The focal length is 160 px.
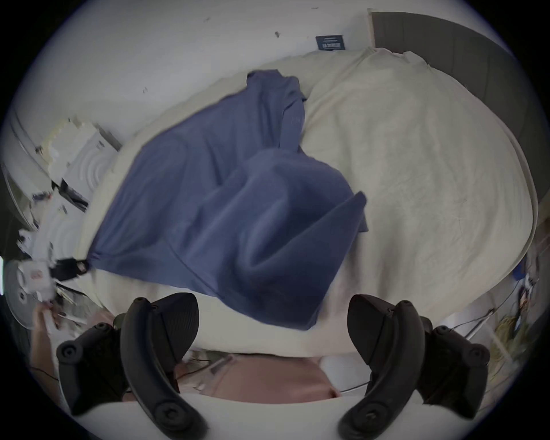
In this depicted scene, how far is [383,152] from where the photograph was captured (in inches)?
6.27

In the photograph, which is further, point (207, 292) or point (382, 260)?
point (207, 292)

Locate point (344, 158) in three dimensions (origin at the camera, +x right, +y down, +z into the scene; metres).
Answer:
(0.081, -0.072, 0.171)

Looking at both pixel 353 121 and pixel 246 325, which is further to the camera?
pixel 353 121

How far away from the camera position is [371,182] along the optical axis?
149mm

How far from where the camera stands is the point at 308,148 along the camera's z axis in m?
0.191

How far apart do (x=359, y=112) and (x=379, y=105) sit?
2.19 inches

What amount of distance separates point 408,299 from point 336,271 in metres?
0.075

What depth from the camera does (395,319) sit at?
0.064m

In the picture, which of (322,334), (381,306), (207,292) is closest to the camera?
(381,306)

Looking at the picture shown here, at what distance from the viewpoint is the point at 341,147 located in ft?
0.587

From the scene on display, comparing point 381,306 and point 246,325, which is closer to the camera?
point 381,306

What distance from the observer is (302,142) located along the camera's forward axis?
0.198 meters

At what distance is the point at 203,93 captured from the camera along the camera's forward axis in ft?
1.923

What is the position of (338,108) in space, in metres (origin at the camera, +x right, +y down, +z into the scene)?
(0.104, -0.182, 0.213)

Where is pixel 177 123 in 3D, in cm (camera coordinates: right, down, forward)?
(-31.6, -31.2, 40.2)

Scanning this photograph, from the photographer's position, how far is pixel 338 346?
0.103 metres

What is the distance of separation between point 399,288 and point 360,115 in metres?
0.241

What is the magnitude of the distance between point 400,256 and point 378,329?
70 mm

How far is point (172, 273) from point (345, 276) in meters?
0.225

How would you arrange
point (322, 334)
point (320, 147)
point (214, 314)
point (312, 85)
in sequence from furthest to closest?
1. point (312, 85)
2. point (320, 147)
3. point (214, 314)
4. point (322, 334)

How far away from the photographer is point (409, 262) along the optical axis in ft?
0.358

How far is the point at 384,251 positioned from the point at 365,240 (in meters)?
0.020
